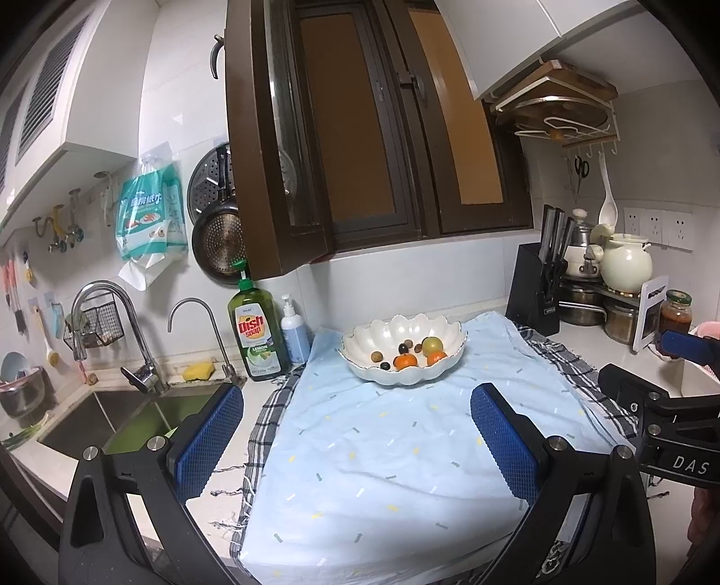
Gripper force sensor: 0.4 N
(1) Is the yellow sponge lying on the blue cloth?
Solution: No, it's by the sink
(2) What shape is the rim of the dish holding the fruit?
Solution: Scalloped, like flower petals
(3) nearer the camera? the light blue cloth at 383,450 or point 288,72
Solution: light blue cloth at 383,450
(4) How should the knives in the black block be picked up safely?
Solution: Grip one firmly by its handle and pull it straight out, keeping clear of the blade.
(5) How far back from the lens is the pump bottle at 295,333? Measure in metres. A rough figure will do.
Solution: 0.66
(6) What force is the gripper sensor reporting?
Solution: 0.4 N
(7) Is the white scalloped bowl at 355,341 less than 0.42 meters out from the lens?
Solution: nope
